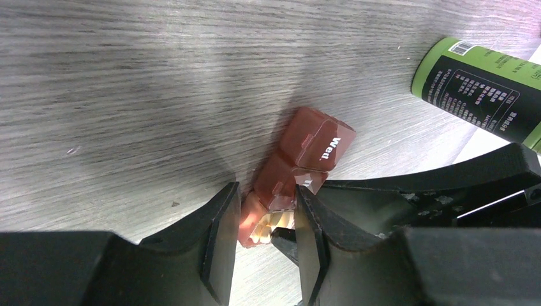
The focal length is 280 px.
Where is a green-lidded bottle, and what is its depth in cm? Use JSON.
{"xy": [480, 83], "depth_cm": 18.3}
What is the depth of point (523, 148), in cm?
12.9
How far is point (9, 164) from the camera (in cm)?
8.1
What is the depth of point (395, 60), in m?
0.186
